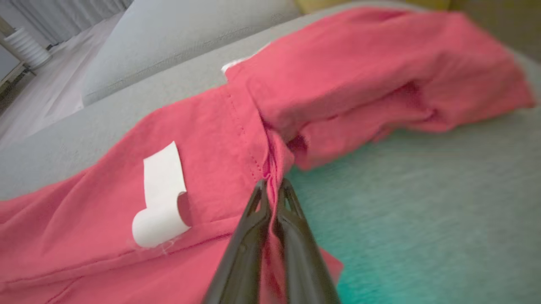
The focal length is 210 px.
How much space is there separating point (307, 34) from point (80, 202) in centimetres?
20.4

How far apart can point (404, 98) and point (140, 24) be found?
664 millimetres

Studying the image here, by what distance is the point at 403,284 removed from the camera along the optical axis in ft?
0.319

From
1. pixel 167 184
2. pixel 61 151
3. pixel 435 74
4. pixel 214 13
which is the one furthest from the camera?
pixel 214 13

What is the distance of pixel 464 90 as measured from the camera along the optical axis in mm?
106

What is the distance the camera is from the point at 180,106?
147mm

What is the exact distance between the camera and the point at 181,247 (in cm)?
11.5

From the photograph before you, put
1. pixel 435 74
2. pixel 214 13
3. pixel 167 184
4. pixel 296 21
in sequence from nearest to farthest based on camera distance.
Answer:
pixel 435 74
pixel 167 184
pixel 296 21
pixel 214 13

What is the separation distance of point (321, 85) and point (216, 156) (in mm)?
74

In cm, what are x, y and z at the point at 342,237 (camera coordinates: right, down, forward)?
(3.9, 3.8, 11.3)

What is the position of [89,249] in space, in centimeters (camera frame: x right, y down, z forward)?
(-10.9, 4.9, 12.1)

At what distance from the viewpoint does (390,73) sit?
4.03 inches

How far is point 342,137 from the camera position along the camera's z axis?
0.372ft

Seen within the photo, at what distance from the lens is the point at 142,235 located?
102 millimetres

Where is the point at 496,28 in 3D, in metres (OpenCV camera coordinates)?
(0.438, -0.271, 0.370)

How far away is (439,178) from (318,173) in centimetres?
6.9

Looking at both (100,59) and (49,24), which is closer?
(100,59)

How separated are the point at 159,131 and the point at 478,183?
0.654ft

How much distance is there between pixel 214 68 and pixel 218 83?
45 mm

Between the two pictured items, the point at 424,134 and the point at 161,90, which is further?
the point at 161,90

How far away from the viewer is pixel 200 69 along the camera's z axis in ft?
0.855

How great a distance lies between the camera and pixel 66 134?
0.248 m

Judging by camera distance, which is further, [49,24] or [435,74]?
[49,24]
